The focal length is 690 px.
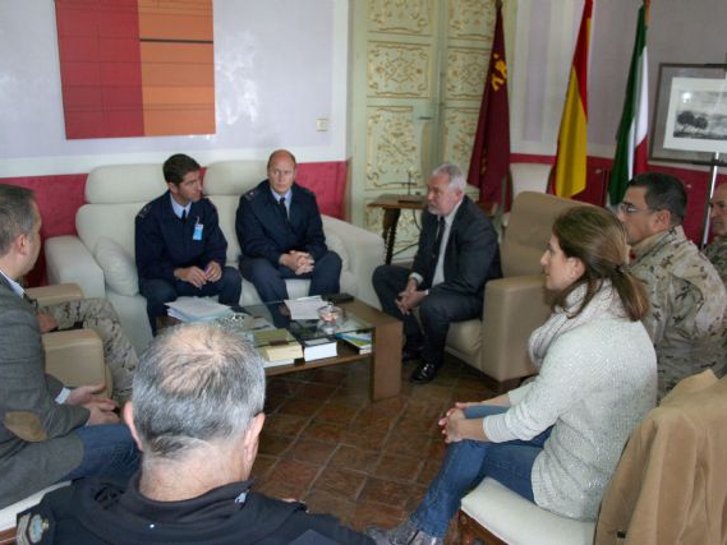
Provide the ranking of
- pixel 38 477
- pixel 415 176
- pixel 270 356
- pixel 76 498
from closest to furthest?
pixel 76 498 < pixel 38 477 < pixel 270 356 < pixel 415 176

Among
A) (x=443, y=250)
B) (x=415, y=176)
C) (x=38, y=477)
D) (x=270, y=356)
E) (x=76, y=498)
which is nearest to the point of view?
(x=76, y=498)

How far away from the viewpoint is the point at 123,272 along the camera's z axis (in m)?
3.53

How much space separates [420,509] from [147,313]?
211cm

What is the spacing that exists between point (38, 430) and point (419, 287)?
2288 mm

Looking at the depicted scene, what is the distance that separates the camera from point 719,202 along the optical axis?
2845 millimetres

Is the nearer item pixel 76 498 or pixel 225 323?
pixel 76 498

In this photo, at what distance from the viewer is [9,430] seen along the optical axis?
1647mm

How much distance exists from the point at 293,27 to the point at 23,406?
3664mm

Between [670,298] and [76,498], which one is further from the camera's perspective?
[670,298]

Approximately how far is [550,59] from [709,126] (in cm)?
166

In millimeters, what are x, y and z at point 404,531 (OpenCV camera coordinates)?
(124, 787, 2087)

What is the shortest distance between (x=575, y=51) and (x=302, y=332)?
138 inches

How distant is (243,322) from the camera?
3069 millimetres

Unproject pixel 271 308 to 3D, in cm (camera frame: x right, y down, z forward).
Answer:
(-45, 17, 335)

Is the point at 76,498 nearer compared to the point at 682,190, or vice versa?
the point at 76,498

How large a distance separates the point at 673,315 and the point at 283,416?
1665 mm

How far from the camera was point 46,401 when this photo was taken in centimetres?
168

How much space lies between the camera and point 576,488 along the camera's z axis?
1.61 m

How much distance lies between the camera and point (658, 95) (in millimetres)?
4936

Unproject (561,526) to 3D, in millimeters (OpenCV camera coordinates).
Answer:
(458, 589, 1597)

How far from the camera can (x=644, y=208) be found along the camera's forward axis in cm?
247

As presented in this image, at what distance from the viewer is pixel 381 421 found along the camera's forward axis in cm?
304
